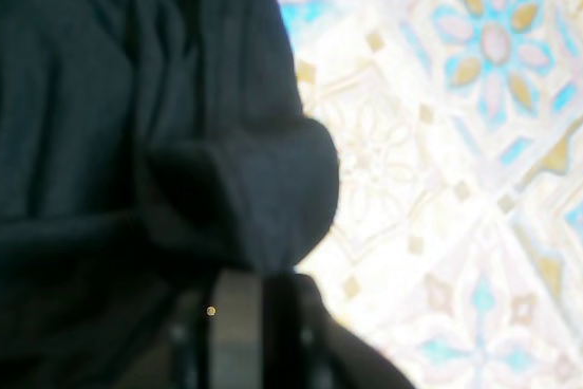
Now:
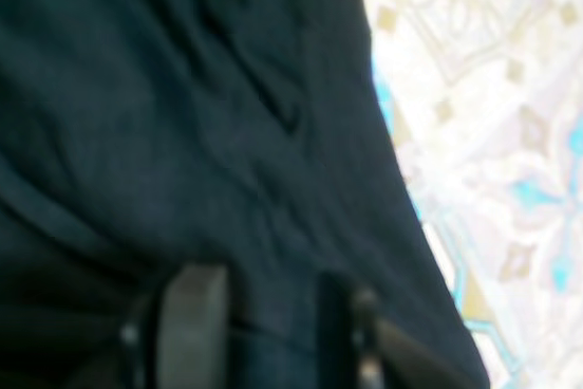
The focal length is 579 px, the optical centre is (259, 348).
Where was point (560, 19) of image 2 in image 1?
[454, 196]
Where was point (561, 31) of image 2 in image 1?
[456, 206]
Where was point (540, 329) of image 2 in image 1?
out of view
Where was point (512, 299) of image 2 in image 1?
out of view
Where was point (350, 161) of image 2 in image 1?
hidden
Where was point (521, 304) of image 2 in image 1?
out of view
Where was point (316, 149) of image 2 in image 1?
hidden
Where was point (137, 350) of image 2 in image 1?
on the gripper
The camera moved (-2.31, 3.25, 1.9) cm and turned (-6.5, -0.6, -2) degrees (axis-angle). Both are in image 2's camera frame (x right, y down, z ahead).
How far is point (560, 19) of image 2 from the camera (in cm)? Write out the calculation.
Match in image 1: (454, 196)
Lens distortion: small
Without the rotation = (454, 196) rotated by (6.5, 0.6, 2) degrees = (475, 130)
Parallax in y = 130 − 19 = 111 px
Pixels from centre = 130 − 348 = -218 px
Depth = (focal length × move down − pixels from centre × move ahead) / parallax = (579 × 3.25 − (-218) × 1.9) / 111 = (1881.75 − (-414.2)) / 111 = 2295.95 / 111 = 20.7 cm
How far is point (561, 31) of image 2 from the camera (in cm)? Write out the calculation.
Match in image 1: (456, 206)
Lens distortion: small
Without the rotation = (456, 206) rotated by (6.5, 0.6, 2) degrees = (476, 141)
Parallax in y = 141 − 31 = 110 px
Pixels from centre = 141 − 348 = -207 px
Depth = (focal length × move down − pixels from centre × move ahead) / parallax = (579 × 3.25 − (-207) × 1.9) / 110 = (1881.75 − (-393.3)) / 110 = 2275.05 / 110 = 20.7 cm
